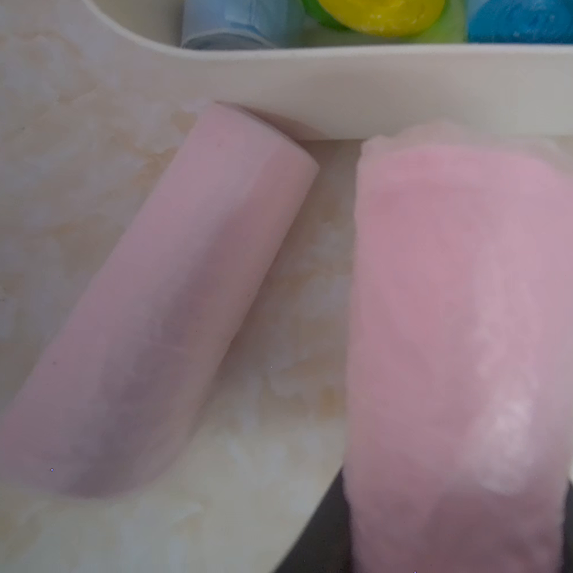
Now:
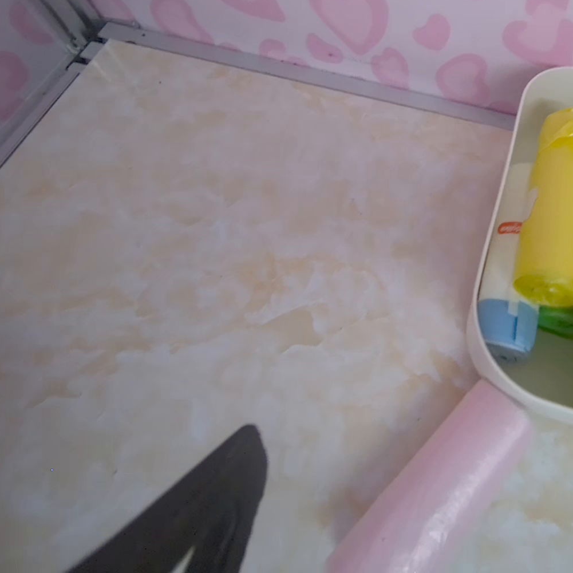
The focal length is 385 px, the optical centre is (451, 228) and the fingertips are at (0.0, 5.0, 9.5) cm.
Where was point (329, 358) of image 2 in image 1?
[15, 172]
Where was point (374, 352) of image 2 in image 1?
[84, 144]
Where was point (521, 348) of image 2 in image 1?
[240, 26]
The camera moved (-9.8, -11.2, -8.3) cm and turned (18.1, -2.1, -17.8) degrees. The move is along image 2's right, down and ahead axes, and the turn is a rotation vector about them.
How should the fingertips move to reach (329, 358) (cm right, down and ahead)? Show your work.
Same point in image 1: (15, 172)
Lens distortion: small
Corrected for the turn = (15, 172) rotated by (-18.1, 2.1, 17.8) degrees = (81, 174)
Parallax in x = 81 − 329 = -248 px
Pixels from centre = 81 − 451 = -370 px
Depth = (focal length × move right − pixels from centre × move ahead) ÷ parallax = (385 × (-9.8) − (-370) × (-8.3)) ÷ (-248) = (-3773 − 3071) ÷ (-248) = -6844 ÷ (-248) = 27.6 cm
Right of the camera ≈ -8.7 cm
Down from the camera ≈ 8.7 cm
Offset = (right, down, depth) − fingertips = (-8.7, 8.7, 27.6) − (0.0, 5.0, 9.5) = (-8.7, 3.7, 18.1) cm
Between the fingers? no
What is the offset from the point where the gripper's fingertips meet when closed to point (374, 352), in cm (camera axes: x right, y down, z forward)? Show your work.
Same point in image 1: (84, 144)
Lens distortion: small
Corrected for the turn = (84, 144) rotated by (-18.1, 2.1, 17.8) degrees = (151, 169)
Parallax in x = 151 − 374 = -223 px
Pixels from centre = 151 − 451 = -300 px
Depth = (focal length × move right − pixels from centre × move ahead) ÷ parallax = (385 × (-9.8) − (-300) × (-8.3)) ÷ (-223) = (-3773 − 2490) ÷ (-223) = -6263 ÷ (-223) = 28.1 cm
Right of the camera ≈ -5.6 cm
Down from the camera ≈ 8.5 cm
Offset = (right, down, depth) − fingertips = (-5.6, 8.5, 28.1) − (0.0, 5.0, 9.5) = (-5.6, 3.5, 18.6) cm
Between the fingers? no
